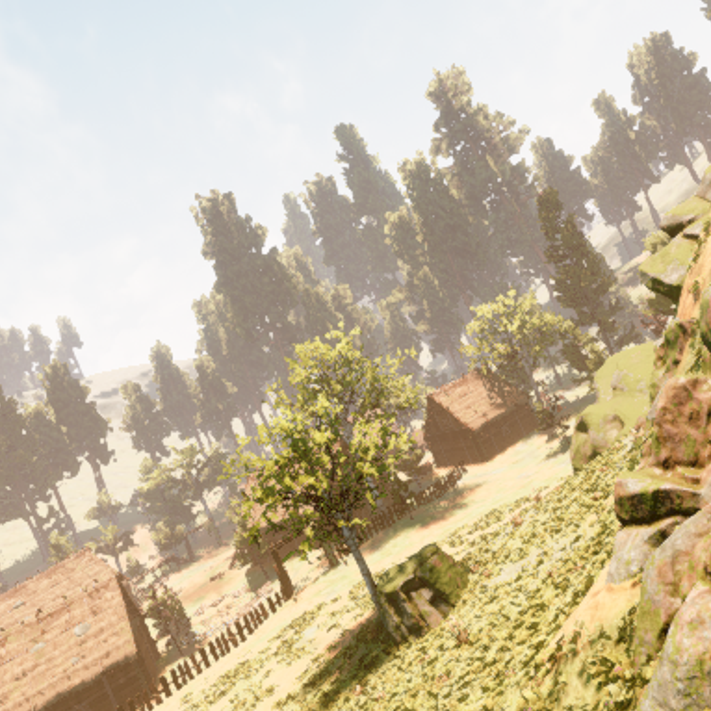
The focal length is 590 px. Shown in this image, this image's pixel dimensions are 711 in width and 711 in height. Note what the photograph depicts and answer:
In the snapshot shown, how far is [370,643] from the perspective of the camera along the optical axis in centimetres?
2567

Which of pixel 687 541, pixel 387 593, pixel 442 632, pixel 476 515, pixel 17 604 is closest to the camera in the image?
pixel 687 541

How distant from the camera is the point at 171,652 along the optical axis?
1963 inches

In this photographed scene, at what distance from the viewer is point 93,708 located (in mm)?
41332

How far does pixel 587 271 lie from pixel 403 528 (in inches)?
1460

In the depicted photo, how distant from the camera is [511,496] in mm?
39103

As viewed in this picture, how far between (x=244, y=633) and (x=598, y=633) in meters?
35.7

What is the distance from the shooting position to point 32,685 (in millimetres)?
41198

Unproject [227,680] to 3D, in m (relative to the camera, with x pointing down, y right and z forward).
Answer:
(16.63, -6.33, 32.46)

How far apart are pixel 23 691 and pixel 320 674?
25.0 m

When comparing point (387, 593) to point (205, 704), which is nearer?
point (387, 593)

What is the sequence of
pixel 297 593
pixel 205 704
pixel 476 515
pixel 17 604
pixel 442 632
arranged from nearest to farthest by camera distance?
pixel 442 632 → pixel 205 704 → pixel 476 515 → pixel 297 593 → pixel 17 604

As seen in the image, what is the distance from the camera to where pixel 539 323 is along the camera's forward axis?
58.4m

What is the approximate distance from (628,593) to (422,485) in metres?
49.7

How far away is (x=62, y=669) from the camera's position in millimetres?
41455

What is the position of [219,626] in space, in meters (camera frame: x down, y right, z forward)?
(22.62, -10.97, 52.78)

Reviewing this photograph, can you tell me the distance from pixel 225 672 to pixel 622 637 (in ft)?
93.2

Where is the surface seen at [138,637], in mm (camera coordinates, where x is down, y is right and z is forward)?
(20222, -15297, 45998)

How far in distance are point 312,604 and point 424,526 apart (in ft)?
31.8

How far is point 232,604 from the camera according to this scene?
55.9 metres

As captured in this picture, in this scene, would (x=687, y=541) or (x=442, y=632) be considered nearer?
(x=687, y=541)

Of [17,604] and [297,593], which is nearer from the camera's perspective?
[297,593]

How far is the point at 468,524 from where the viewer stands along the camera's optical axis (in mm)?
37803
